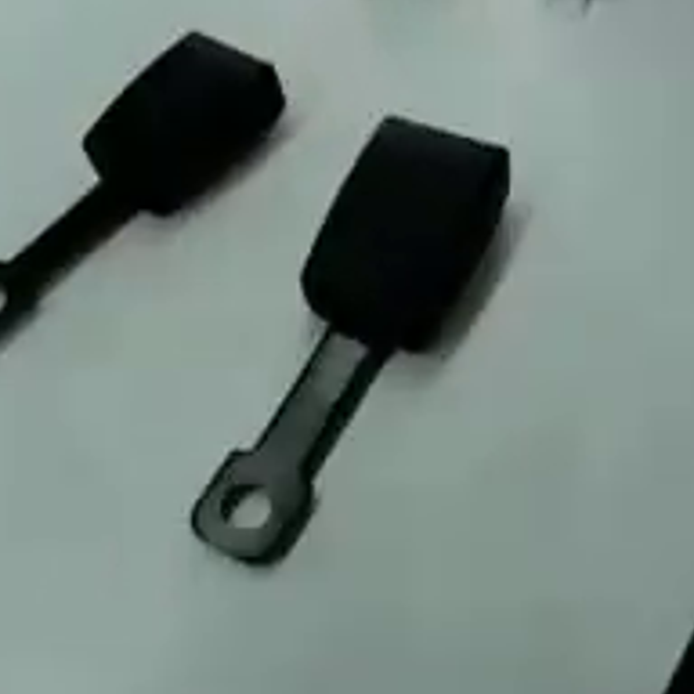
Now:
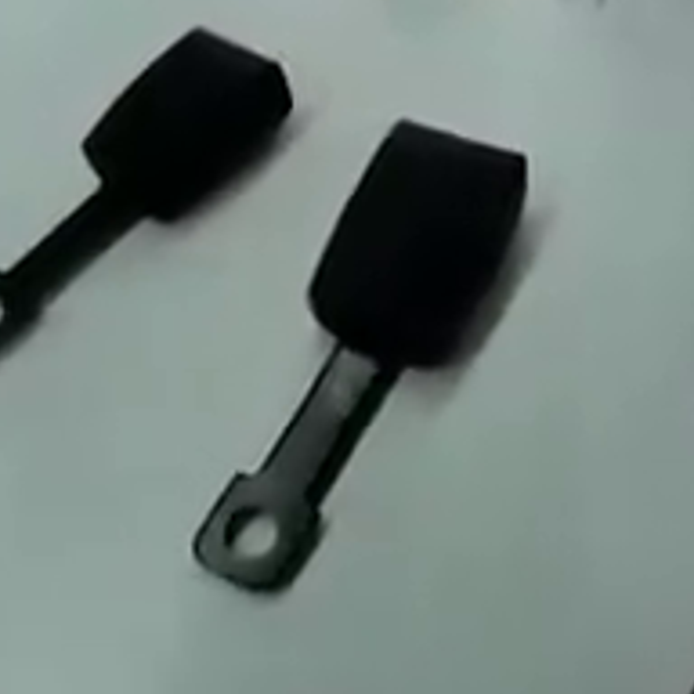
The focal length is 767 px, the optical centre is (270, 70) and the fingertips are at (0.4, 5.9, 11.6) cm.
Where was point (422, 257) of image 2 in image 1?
[408, 246]
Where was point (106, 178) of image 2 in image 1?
[104, 174]
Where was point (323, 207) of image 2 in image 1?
[314, 199]
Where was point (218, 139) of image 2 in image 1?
[213, 137]
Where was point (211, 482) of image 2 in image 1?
[209, 460]
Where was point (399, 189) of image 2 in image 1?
[386, 182]
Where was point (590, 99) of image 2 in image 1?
[572, 99]
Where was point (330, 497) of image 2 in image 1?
[322, 472]
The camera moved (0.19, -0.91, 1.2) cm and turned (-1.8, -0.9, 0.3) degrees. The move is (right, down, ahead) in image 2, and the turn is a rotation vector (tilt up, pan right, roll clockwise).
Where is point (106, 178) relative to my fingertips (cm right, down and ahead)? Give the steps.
In image 1: (104, 174)
Lens distortion: small
With the camera's turn undone = (104, 174) rotated by (1.8, 0.9, -0.3) degrees = (118, 150)
Disparity in y = 150 - 178 = -28 px
Pixels from centre = 150 - 70 = 80 px
Depth = (focal length · move down - pixels from centre · move ahead) / disparity = (767 · (-0.91) - 80 · 1.2) / (-28) = (-697.97 - 96) / (-28) = -793.97 / (-28) = 28.4 cm
Right of the camera ≈ -6.2 cm
Down from the camera ≈ 4.1 cm
Offset = (right, down, depth) - fingertips = (-6.2, 4.1, 28.4) - (0.4, 5.9, 11.6) = (-6.6, -1.8, 16.8) cm
Between the fingers? no
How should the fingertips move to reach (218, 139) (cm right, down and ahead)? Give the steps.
In image 1: (213, 137)
Lens distortion: small
With the camera's turn undone = (213, 137) rotated by (1.8, 0.9, -0.3) degrees = (226, 113)
Disparity in y = 113 - 139 = -26 px
Pixels from centre = 113 - 70 = 43 px
Depth = (focal length · move down - pixels from centre · move ahead) / disparity = (767 · (-0.91) - 43 · 1.2) / (-26) = (-697.97 - 51.6) / (-26) = -749.57 / (-26) = 28.8 cm
Right of the camera = (x - centre x) · depth / focal length = (218 - 270) · 28.8 / 767 = -2.0 cm
Down from the camera = (y - centre y) · depth / focal length = (139 - 70) · 28.8 / 767 = 2.6 cm
Offset = (right, down, depth) - fingertips = (-2.0, 2.6, 28.8) - (0.4, 5.9, 11.6) = (-2.4, -3.3, 17.2) cm
Between the fingers? no
